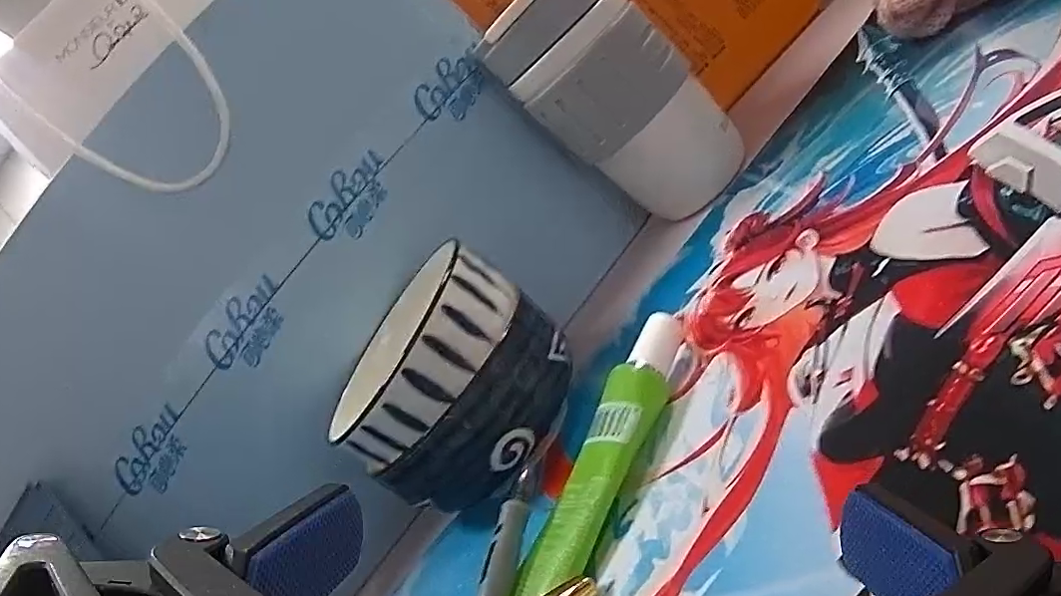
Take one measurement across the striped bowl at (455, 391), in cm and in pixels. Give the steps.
Actual size ≈ 10.2 cm
Edge pixels: (388, 485), (523, 295)
Size in pixels = √((523 - 388)² + (485 - 295)²) = 233 px
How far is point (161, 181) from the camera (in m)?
0.335
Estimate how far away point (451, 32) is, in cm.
39.5
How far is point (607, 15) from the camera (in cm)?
34.9
